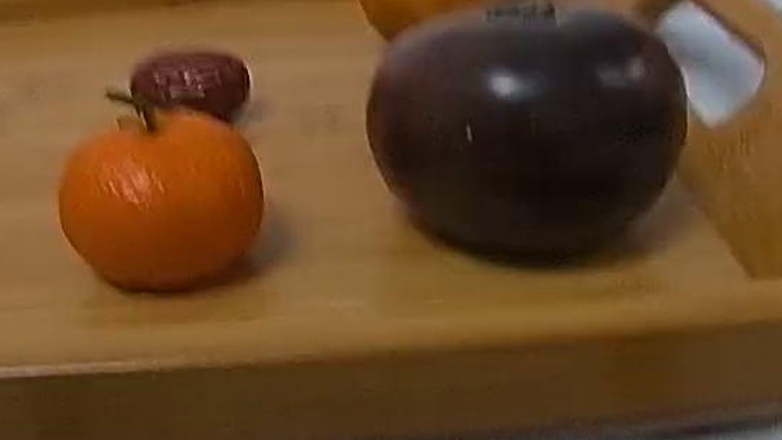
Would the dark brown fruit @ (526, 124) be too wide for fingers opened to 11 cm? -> No.
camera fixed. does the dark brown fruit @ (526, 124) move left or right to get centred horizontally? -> left
